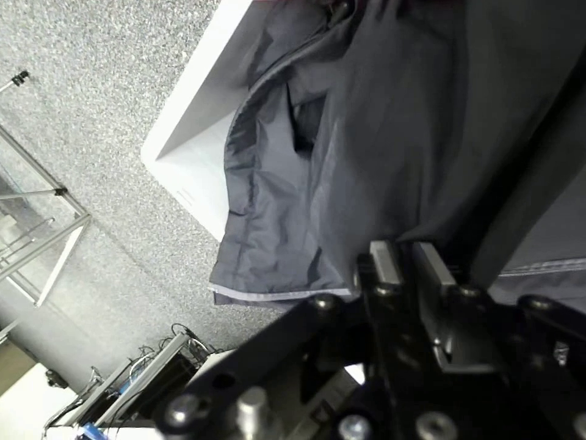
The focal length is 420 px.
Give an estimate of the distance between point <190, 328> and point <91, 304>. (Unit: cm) About 126 centimeters, straight-line.
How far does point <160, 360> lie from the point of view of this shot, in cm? Its depth is about 267 centimeters.
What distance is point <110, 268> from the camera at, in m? About 2.76 meters.
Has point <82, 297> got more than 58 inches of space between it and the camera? yes
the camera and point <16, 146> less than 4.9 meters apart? yes
